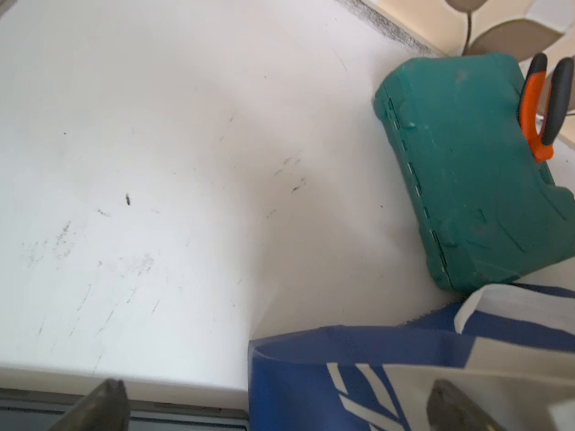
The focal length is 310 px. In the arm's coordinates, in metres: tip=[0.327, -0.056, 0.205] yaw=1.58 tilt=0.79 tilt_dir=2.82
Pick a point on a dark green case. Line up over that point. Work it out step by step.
Dark green case: pixel (500, 221)
Spot straight below the gripper: (210, 341)
Gap right in the image ≈ 0.280 m
Gap up in the image ≈ 0.106 m
Image right, in the arm's axes = (cos(yaw), sin(yaw)) = (cos(1.58), sin(1.58)) = (-0.009, 1.000)
Image up, in the arm's axes = (-sin(yaw), cos(yaw)) = (-1.000, -0.009)
Move = gap right * image right + gap up * image up = 0.280 * (-0.009, 1.000) + 0.106 * (-1.000, -0.009) = (-0.109, 0.279) m
New position = tip + move = (0.327, -0.056) + (-0.109, 0.279) = (0.218, 0.223) m
Length of the move = sqrt((-0.109)^2 + 0.279^2) = 0.300 m
Lined up before the move (within 0.02 m)? 0.300 >= 0.02, so no
